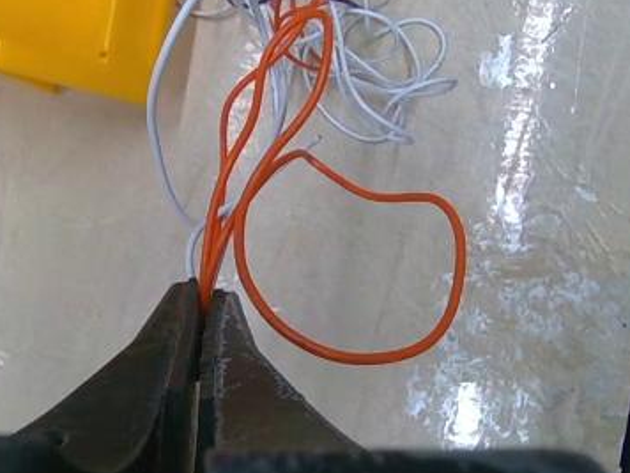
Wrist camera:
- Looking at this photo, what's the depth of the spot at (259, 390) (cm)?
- approximately 9.2 cm
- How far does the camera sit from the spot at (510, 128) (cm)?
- approximately 28.1 cm
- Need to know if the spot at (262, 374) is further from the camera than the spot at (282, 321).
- no
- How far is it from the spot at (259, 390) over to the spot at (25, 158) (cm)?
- approximately 23.7 cm
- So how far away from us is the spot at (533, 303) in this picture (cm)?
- approximately 28.2 cm
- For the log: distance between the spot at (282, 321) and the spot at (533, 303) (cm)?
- approximately 9.9 cm
